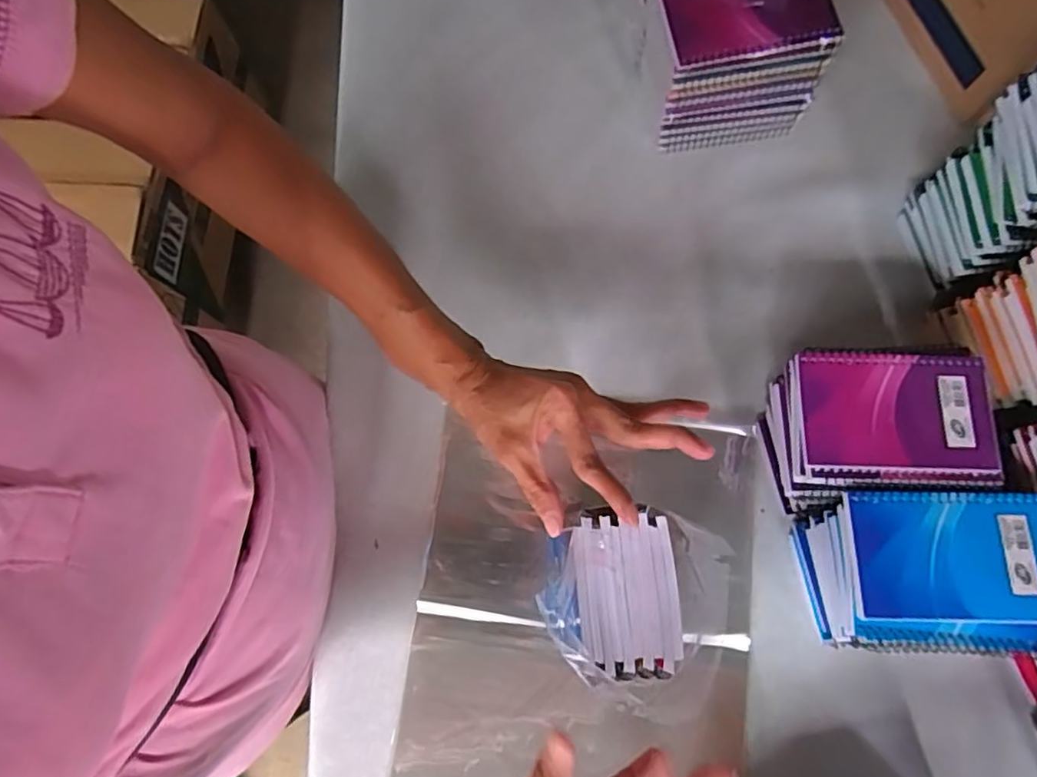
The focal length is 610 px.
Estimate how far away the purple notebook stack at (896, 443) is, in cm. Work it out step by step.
Edges: (758, 432), (997, 432)
Actual size ≈ 18.3 cm
Size in pixels = 997 − 758 = 239 px
Distance = focal length × actual size ÷ size in pixels = 610 × 18.3 ÷ 239 = 46.7 cm
